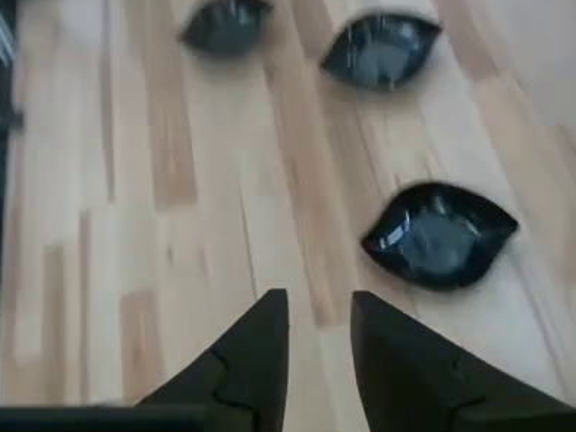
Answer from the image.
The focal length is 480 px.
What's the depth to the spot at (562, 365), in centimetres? 32.9 cm
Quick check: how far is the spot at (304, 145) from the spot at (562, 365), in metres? 0.267 m
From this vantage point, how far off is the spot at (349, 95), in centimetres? 44.6 cm
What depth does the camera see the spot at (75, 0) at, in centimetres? 60.3 cm
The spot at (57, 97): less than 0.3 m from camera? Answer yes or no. no
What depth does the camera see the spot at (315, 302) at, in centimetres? 38.9 cm
